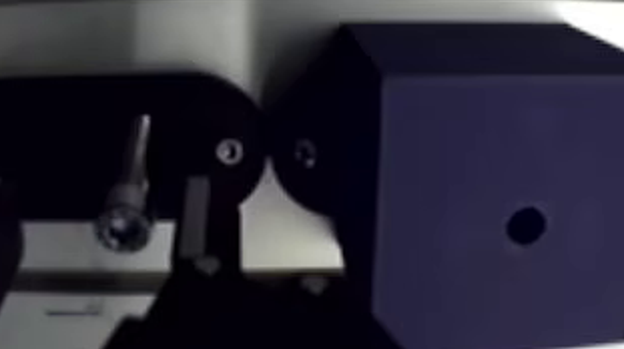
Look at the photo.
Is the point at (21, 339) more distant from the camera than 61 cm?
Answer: No
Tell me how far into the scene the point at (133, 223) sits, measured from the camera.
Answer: Approximately 19.1 cm
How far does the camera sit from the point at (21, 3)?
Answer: Approximately 22.1 cm
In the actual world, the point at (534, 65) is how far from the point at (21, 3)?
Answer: Approximately 15.2 cm
